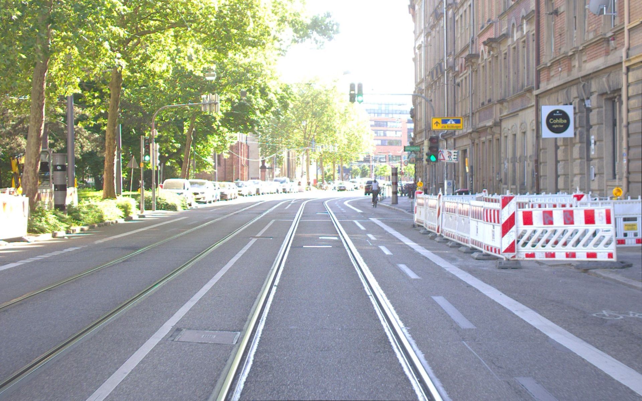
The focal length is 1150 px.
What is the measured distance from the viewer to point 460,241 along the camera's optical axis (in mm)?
26667

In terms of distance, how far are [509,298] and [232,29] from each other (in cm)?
2799

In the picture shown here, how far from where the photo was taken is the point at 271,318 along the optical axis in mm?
12410

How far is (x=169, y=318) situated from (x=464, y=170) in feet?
163

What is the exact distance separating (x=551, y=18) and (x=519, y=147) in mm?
7631

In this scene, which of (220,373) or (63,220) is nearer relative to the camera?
(220,373)

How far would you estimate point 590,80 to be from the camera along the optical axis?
1264 inches

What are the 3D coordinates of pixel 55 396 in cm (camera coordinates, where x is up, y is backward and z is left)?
(-137, -792, 182)

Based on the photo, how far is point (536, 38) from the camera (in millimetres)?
39995

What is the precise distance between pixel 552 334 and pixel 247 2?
28126 millimetres

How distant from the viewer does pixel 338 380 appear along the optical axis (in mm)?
8654

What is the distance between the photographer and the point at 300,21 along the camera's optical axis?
41.4 metres

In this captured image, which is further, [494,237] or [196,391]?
[494,237]

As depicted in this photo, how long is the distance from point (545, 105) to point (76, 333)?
29.6m

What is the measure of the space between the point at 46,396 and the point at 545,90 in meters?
31.3

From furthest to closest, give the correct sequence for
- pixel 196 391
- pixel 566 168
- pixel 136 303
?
1. pixel 566 168
2. pixel 136 303
3. pixel 196 391

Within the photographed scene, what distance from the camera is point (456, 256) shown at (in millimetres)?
22399

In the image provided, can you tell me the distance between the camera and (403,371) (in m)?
9.11

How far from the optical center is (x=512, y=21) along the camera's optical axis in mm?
45168

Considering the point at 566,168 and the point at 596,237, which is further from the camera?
the point at 566,168

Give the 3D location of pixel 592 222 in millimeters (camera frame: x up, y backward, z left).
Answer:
(-431, -19299, -4608)

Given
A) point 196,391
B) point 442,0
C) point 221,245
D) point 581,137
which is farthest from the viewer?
point 442,0

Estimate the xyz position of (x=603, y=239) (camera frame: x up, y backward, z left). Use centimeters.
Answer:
(-81, -2194, -545)
